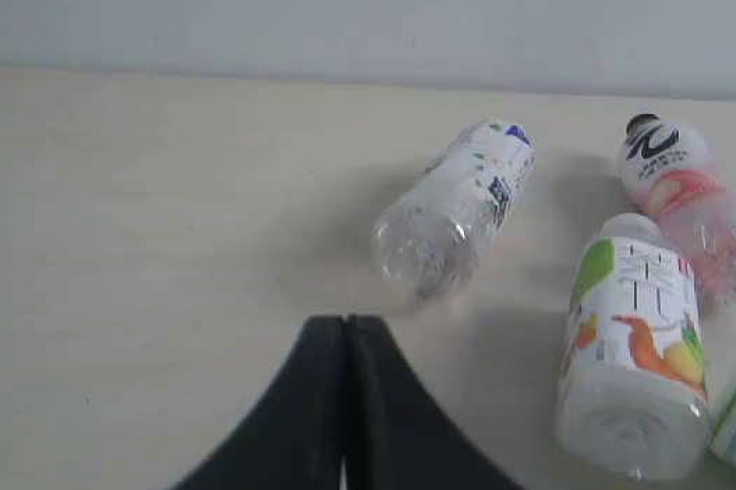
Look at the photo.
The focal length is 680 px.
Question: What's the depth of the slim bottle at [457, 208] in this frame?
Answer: Roughly 40.6 cm

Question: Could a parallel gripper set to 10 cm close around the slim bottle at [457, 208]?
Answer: Yep

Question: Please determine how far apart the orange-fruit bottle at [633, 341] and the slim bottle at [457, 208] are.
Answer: Roughly 12.3 cm

